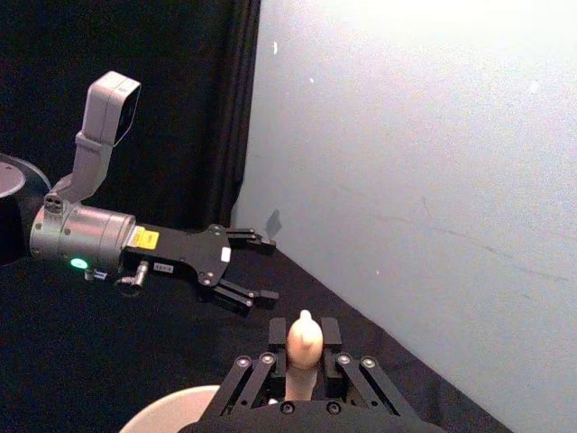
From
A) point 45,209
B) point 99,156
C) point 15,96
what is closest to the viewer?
point 99,156

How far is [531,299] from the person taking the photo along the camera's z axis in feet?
1.227

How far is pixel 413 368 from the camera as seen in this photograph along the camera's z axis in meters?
0.452

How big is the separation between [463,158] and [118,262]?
1.350 feet

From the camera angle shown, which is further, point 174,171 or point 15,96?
point 174,171

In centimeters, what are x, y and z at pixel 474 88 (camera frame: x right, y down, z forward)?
(23.1, -15.7, 43.3)

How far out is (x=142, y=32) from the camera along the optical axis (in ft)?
2.703

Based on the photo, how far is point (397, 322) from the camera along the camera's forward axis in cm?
52.5

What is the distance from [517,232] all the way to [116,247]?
1.354 feet

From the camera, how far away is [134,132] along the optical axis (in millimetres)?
872

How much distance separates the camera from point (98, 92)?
23.5 centimetres

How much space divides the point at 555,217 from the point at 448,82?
216mm

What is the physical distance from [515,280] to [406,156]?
221mm

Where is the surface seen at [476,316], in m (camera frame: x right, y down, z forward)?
(0.229, 0.120, 0.424)

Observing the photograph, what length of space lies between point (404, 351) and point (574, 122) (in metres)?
0.336

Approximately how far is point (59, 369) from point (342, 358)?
1.106 feet

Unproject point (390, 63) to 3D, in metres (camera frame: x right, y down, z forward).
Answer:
(0.162, -0.238, 0.548)

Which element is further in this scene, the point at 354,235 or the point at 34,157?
the point at 34,157

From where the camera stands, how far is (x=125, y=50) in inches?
32.12

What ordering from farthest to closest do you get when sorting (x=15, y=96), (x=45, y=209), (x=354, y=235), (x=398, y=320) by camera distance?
1. (x=15, y=96)
2. (x=354, y=235)
3. (x=398, y=320)
4. (x=45, y=209)

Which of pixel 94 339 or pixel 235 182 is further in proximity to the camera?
pixel 235 182

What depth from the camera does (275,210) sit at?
83.8 cm

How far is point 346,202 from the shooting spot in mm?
628
